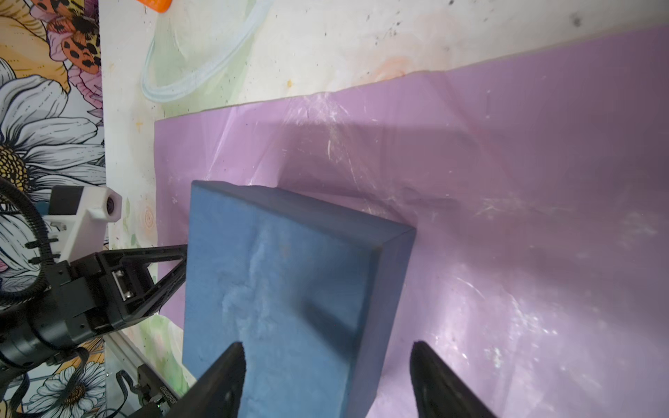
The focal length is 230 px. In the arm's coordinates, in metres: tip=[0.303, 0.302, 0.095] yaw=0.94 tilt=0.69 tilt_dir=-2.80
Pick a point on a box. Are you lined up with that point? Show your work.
Box: at (289, 268)
Spot straight below the gripper: (334, 346)
Gap right in the picture ≈ -0.023 m
Gap up in the picture ≈ 0.029 m
Picture right, in the arm's axes = (cos(yaw), sin(yaw)) = (cos(0.94), sin(0.94)) = (0.590, 0.808)
Picture up, in the arm's axes = (-sin(yaw), cos(yaw)) = (-0.808, 0.590)
Move = gap right · picture right + gap up · picture up = -0.023 · (0.590, 0.808) + 0.029 · (-0.808, 0.590) = (-0.037, -0.001) m
Target = tip + move = (0.303, 0.302) + (-0.037, -0.001) = (0.266, 0.301) m
Distance to move = √((-0.037)² + (-0.001)²) = 0.037 m
Lined up (within 0.02 m)? 0.037 ≥ 0.02, so no
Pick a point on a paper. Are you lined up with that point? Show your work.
Paper: at (524, 224)
Spot straight below the gripper: (334, 346)
Gap right in the picture ≈ 0.069 m
Gap up in the picture ≈ 0.047 m
Picture right, in the arm's axes = (cos(yaw), sin(yaw)) = (cos(0.94), sin(0.94)) = (0.590, 0.808)
Picture up, in the arm's axes = (-sin(yaw), cos(yaw)) = (-0.808, 0.590)
Move = gap right · picture right + gap up · picture up = 0.069 · (0.590, 0.808) + 0.047 · (-0.808, 0.590) = (0.003, 0.083) m
Target = tip + move = (0.303, 0.302) + (0.003, 0.083) = (0.306, 0.385) m
Distance to move = √(0.003² + 0.083²) = 0.083 m
Lined up (within 0.02 m)? 0.083 ≥ 0.02, so no
